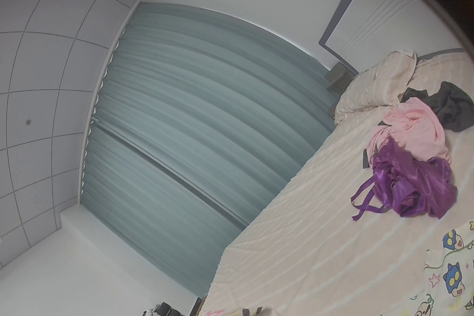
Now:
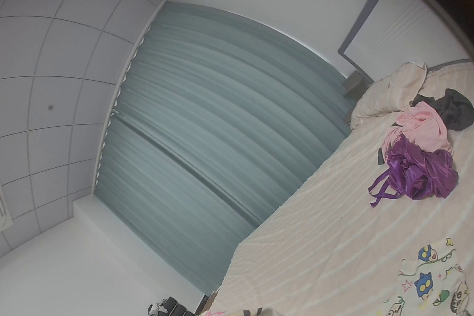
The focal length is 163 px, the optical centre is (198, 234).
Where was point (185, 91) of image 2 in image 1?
[163, 95]
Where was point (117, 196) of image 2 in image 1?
[104, 204]
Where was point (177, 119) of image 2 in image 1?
[156, 125]
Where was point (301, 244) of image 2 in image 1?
[281, 256]
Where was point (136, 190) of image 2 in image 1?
[121, 198]
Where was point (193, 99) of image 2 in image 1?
[171, 103]
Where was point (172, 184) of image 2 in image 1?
[156, 191]
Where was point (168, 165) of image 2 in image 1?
[151, 171]
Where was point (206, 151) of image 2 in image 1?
[188, 155]
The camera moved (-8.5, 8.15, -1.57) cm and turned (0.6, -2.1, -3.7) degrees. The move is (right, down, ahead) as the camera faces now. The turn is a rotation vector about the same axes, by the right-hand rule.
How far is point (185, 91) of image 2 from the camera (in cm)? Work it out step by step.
Match in image 1: (163, 95)
Lens distortion: too large to triangulate
Depth by eye: about 139.4 cm
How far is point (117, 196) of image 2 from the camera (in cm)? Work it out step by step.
Match in image 1: (104, 204)
Lens distortion: too large to triangulate
Depth by eye: about 255.3 cm
